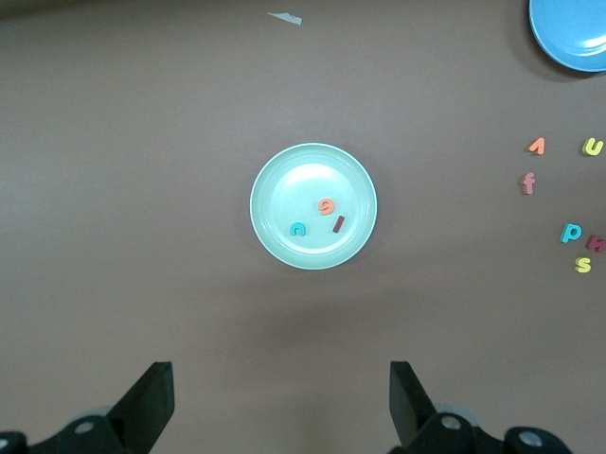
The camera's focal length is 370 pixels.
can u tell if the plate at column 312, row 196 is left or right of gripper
With respect to the fingers, the plate at column 312, row 196 is located on the right.
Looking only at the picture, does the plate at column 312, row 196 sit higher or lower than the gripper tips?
The plate at column 312, row 196 is higher in the picture.
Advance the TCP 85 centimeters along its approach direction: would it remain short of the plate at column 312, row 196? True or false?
false
